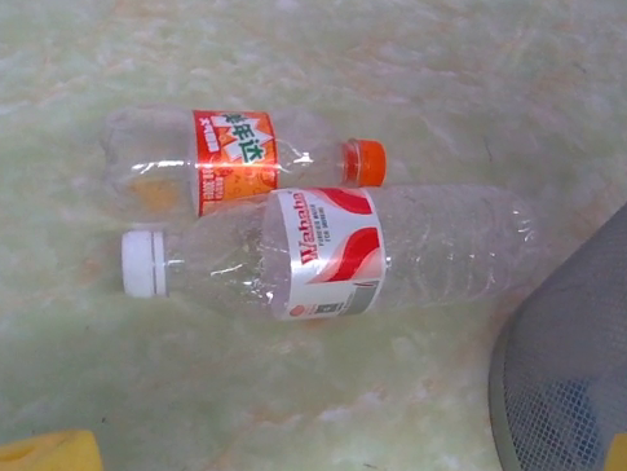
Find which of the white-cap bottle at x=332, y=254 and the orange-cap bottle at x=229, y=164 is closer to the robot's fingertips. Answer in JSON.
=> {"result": "white-cap bottle"}
